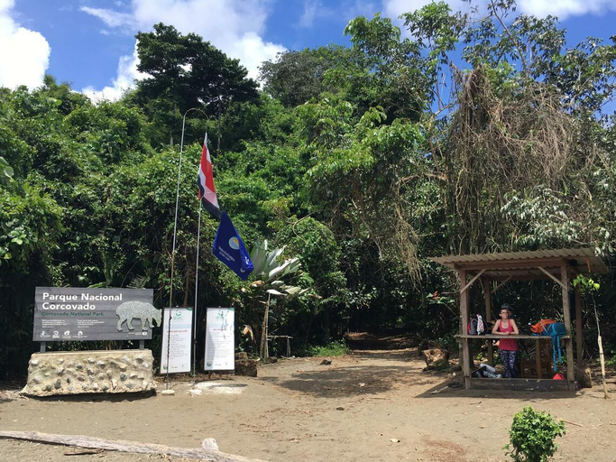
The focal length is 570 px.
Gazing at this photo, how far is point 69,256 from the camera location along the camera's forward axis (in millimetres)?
12052

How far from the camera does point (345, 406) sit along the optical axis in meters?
9.43

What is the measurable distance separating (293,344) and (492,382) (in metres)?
8.56

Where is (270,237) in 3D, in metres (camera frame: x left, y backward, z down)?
(1.34, -20.05, 0.24)

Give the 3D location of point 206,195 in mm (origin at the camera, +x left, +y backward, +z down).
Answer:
(1979, -11003, -692)

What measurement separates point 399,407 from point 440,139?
658 centimetres

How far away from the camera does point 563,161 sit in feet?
36.1

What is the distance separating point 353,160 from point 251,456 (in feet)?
21.7

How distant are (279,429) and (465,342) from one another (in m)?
4.40

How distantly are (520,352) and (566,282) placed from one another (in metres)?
3.23

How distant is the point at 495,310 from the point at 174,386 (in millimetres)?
9473

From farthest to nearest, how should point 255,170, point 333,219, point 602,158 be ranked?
1. point 255,170
2. point 333,219
3. point 602,158

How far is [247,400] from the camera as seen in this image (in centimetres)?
994

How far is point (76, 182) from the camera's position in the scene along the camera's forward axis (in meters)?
13.2

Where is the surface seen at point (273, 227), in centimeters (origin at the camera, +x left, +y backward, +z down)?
(117, -1933, -11)

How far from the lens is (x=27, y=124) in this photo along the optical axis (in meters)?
13.6

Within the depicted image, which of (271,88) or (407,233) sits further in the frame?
(271,88)

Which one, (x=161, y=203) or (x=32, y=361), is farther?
(x=161, y=203)

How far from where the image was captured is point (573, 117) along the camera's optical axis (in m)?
12.2

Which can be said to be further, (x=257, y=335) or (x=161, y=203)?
(x=257, y=335)

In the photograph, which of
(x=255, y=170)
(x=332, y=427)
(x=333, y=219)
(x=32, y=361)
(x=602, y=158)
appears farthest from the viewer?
(x=255, y=170)

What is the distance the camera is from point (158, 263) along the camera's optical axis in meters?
12.2

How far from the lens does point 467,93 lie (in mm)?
11747
